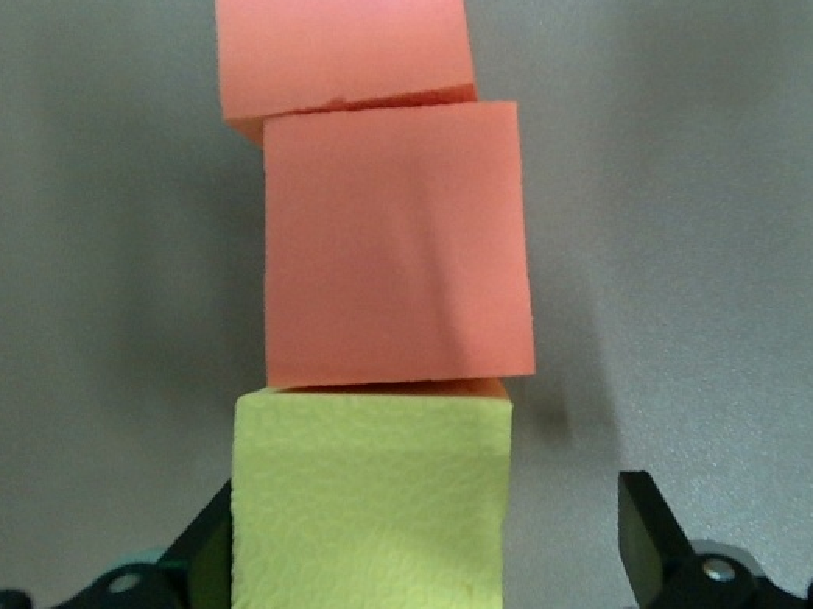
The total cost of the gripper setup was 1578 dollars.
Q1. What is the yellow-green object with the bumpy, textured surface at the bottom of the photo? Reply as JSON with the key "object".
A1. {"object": "block"}

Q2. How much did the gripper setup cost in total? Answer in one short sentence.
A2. The gripper setup cost 1578 dollars in total.

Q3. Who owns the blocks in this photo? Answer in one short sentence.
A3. I can't tell from the photo who owns the blocks.

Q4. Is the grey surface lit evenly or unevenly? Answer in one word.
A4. Unevenly

Q5. how far sideways is the yellow cube near (371, 513) from the tool tip
In centimetres, please. Leave out the unit. Positive means right.
A5. -1.2

